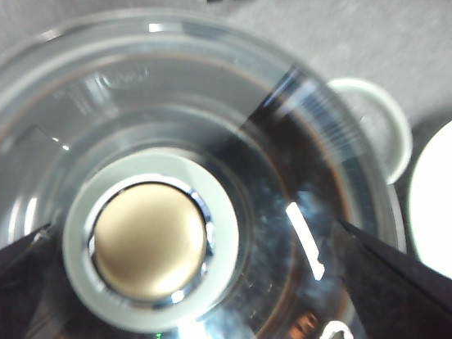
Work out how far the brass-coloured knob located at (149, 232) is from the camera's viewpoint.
Around 0.130 meters.

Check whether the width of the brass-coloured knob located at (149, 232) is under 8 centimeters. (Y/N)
Y.

